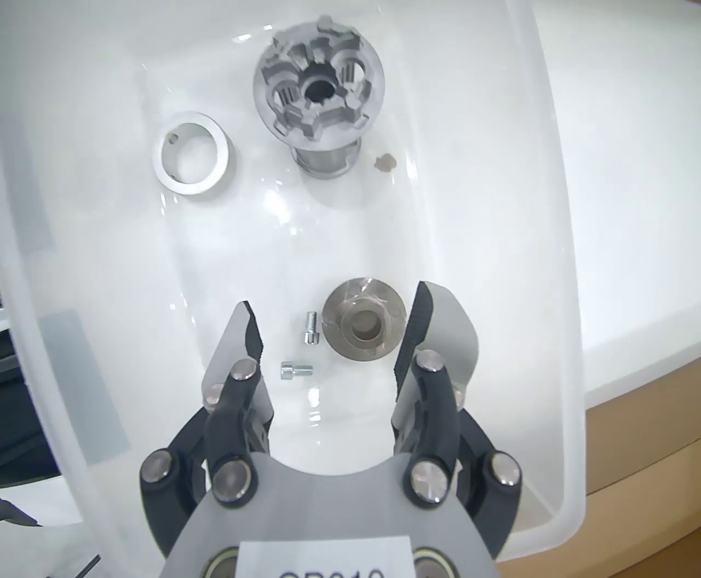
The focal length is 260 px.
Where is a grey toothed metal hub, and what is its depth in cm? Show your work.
Pixel: (320, 77)
Endpoints: (290, 146), (348, 27)
Apparent size = √((348 − 290)² + (146 − 27)²) = 132 px
Physical size ≈ 5.4 cm
Distance from the camera = focal length × physical size / apparent size = 260 × 5.4 / 132 = 10.6 cm
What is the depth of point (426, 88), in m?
0.167
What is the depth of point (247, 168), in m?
0.171
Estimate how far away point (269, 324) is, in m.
0.181
